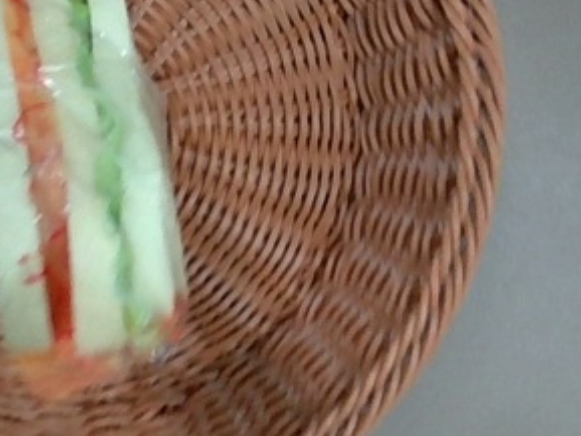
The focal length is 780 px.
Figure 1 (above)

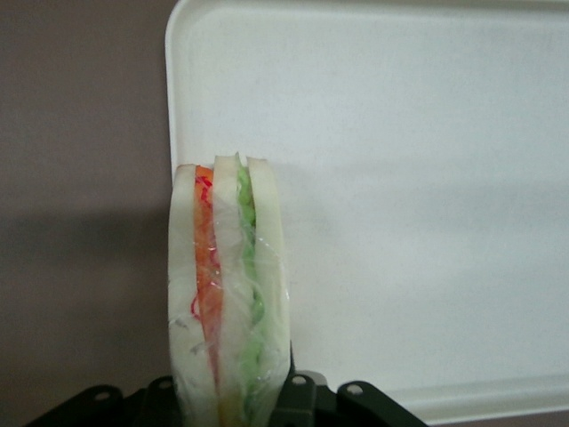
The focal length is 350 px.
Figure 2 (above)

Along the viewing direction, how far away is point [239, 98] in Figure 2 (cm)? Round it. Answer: Somewhere near 20 cm.
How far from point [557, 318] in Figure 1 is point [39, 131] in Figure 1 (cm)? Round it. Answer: Around 23 cm.
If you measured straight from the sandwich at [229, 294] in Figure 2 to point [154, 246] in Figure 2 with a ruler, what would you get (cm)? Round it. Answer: It comes to 11 cm.
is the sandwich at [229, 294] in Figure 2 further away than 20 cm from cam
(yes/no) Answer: no
